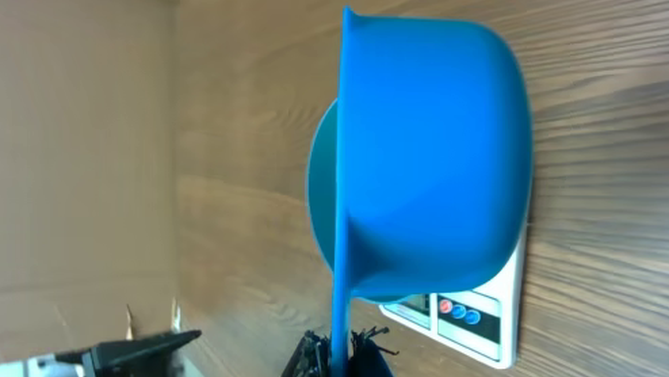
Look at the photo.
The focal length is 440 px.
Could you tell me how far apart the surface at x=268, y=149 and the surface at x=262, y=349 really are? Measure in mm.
~325 mm
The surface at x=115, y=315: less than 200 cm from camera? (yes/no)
yes
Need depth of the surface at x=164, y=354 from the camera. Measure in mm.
Roughly 377 mm.
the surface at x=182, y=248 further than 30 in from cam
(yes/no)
yes
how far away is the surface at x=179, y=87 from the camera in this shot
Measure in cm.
It's about 99.2 cm away.
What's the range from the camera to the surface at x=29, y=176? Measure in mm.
854 mm or so.
